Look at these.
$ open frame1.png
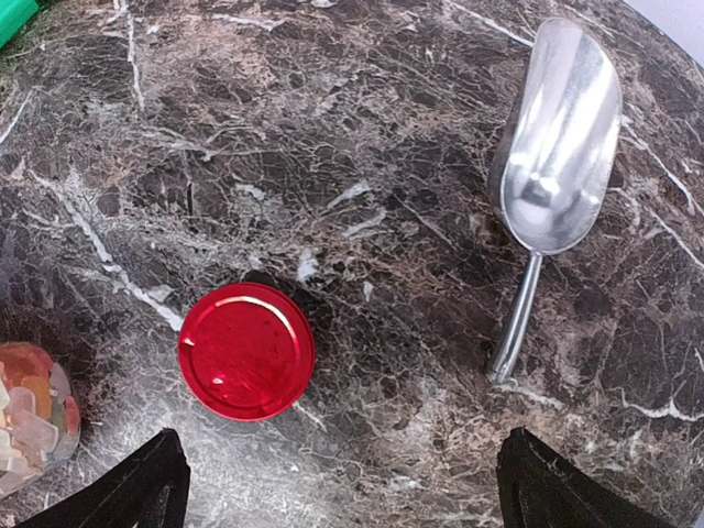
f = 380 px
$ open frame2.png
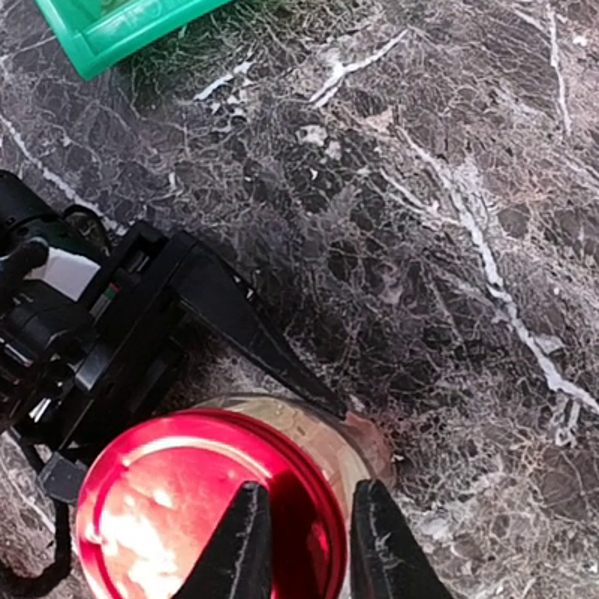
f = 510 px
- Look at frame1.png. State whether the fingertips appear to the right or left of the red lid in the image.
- right
